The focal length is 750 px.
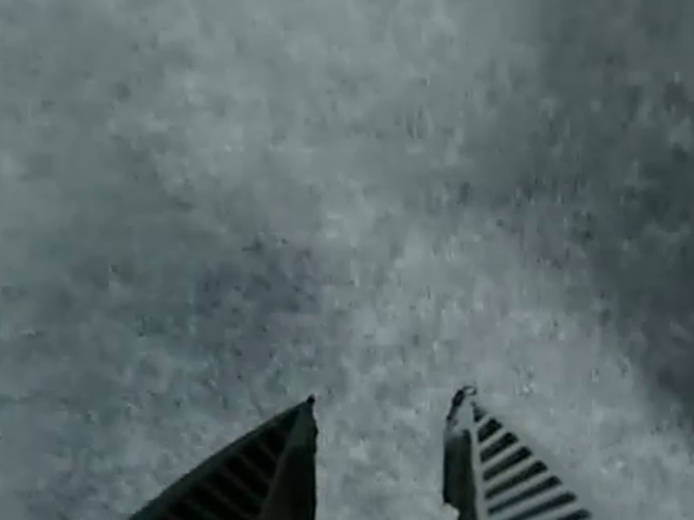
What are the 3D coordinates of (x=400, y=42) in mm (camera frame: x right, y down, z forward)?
(17, -68, 242)

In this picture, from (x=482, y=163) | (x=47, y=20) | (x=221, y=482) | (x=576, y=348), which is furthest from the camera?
(x=47, y=20)

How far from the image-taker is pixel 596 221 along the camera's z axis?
21.4 centimetres

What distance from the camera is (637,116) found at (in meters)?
0.222

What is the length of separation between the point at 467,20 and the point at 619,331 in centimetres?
10.7

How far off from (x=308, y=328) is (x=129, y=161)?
0.270ft

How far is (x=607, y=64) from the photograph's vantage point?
0.228m

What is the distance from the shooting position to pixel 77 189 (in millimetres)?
245

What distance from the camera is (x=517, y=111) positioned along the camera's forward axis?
22.8cm

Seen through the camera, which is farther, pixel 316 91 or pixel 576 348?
pixel 316 91

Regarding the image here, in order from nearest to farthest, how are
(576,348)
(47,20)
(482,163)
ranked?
(576,348) → (482,163) → (47,20)

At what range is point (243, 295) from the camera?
0.738 feet

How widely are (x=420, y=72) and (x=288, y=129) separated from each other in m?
0.044

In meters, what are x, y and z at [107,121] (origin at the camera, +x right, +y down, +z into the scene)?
(-0.078, -0.045, 0.251)

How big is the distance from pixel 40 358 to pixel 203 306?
0.172 ft

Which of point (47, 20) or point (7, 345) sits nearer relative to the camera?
point (7, 345)

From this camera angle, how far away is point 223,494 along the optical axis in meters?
0.107

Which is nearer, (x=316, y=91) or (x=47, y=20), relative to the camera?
(x=316, y=91)

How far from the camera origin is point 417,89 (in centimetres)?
23.6

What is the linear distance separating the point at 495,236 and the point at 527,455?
114 mm

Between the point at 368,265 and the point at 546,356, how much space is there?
57 millimetres

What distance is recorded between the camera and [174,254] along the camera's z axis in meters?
0.232

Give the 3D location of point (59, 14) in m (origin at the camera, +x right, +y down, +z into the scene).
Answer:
(-0.099, -0.084, 0.267)
